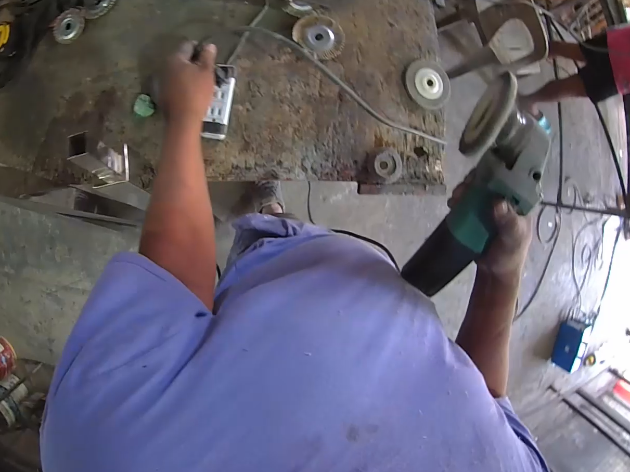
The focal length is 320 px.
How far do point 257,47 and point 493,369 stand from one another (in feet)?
2.032

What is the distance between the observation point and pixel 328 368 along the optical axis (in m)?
0.201

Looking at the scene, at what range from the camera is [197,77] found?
13.20 inches

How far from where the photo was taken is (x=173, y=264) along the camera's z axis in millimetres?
314

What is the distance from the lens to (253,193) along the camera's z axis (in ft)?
4.005

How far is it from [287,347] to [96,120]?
52.7cm

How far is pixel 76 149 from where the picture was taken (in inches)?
9.71

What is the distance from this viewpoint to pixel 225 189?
1213 millimetres

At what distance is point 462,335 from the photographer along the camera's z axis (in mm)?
394

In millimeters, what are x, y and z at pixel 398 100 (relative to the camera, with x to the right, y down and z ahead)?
(161, -249, 547)

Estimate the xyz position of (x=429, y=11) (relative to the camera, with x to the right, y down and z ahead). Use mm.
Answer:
(259, -461, 522)

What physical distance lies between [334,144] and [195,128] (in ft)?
0.868

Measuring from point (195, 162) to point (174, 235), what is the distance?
0.305ft

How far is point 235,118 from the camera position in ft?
1.651

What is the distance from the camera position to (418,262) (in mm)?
383

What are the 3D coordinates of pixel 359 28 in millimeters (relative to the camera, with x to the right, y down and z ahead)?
(94, -385, 508)
